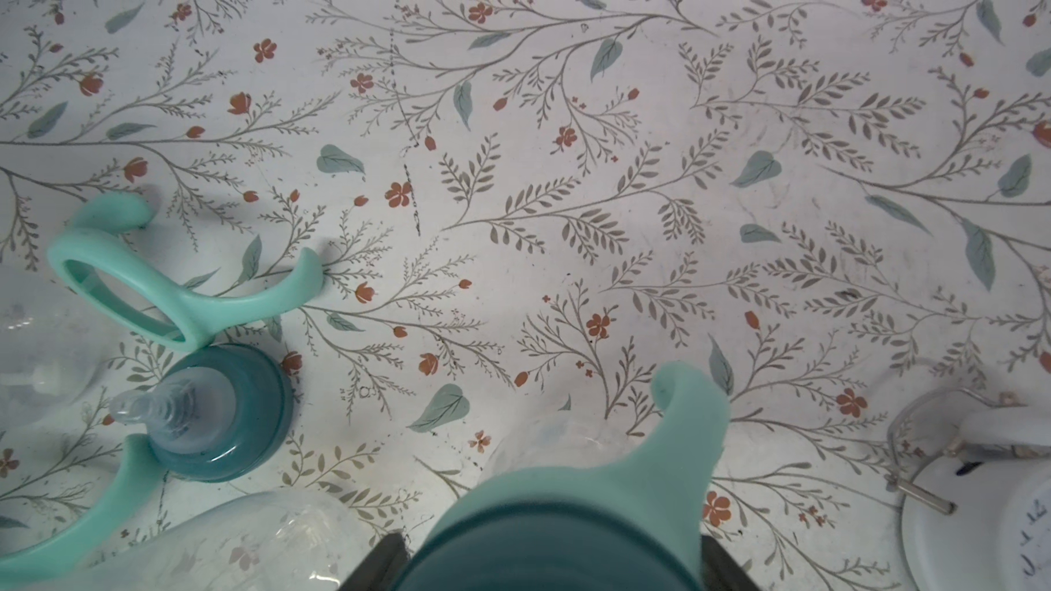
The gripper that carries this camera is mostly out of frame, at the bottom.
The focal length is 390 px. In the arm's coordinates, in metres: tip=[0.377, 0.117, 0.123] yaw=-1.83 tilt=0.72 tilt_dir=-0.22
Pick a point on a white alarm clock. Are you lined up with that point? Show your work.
White alarm clock: at (1003, 523)
Going straight down, the gripper lands at: (560, 501)
Offset right in the picture ≈ 0.178 m
Offset up in the picture ≈ -0.001 m
Picture right, in the arm's axes = (cos(yaw), sin(yaw)) = (cos(-1.83), sin(-1.83)) = (-0.256, -0.967)
Picture up, in the arm's axes = (-sin(yaw), cos(yaw)) = (0.967, -0.256)
Move = offset right × picture right + offset up × picture up = 0.178 × (-0.256, -0.967) + (-0.001) × (0.967, -0.256) = (-0.047, -0.172) m
Target = tip + move = (0.377, 0.117) + (-0.047, -0.172) = (0.330, -0.055) m
Distance to move = √((-0.047)² + (-0.172)²) = 0.178 m
Lined up (within 0.02 m)? 0.178 ≥ 0.02, so no
